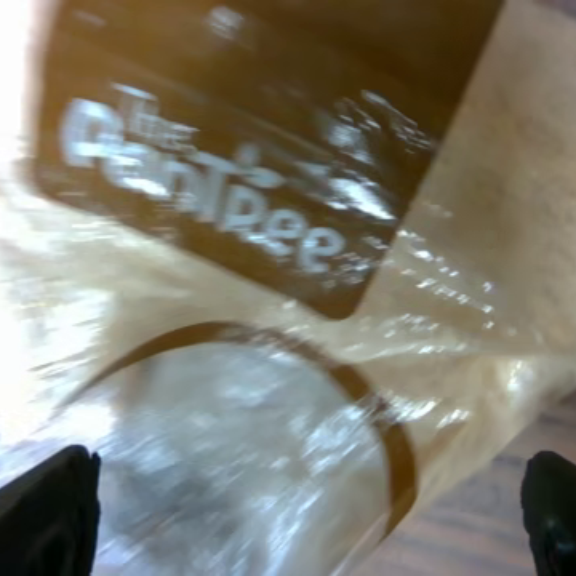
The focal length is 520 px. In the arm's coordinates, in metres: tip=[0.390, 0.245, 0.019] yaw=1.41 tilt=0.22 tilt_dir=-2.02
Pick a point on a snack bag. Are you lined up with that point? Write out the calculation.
Snack bag: at (298, 240)
Spot straight below the gripper: (337, 429)
Gap right in the image ≈ -0.009 m
Gap up in the image ≈ 0.038 m
Image right, in the arm's axes = (cos(yaw), sin(yaw)) = (cos(1.41), sin(1.41)) = (0.160, 0.987)
Image up, in the arm's axes = (-sin(yaw), cos(yaw)) = (-0.987, 0.160)
Move = gap right · image right + gap up · image up = -0.009 · (0.160, 0.987) + 0.038 · (-0.987, 0.160) = (-0.039, -0.003) m
Target = tip + move = (0.390, 0.245) + (-0.039, -0.003) = (0.351, 0.242) m
Distance to move = √((-0.039)² + (-0.003)²) = 0.039 m
Lined up (within 0.02 m)? 0.039 ≥ 0.02, so no
